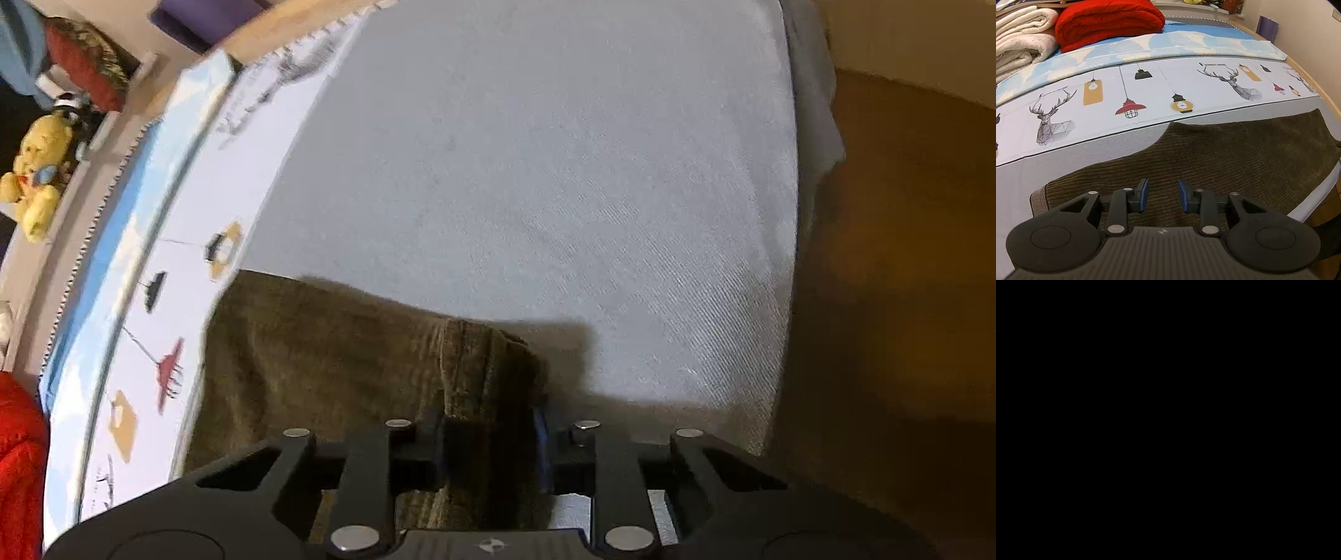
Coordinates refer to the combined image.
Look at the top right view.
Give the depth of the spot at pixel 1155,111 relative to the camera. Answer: 16.0 inches
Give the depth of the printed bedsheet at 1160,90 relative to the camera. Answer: 18.0 inches
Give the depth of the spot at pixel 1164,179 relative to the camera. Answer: 11.0 inches
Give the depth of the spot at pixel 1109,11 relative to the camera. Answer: 20.4 inches
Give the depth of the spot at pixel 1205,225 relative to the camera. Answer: 2.5 inches
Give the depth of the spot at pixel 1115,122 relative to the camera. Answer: 14.8 inches
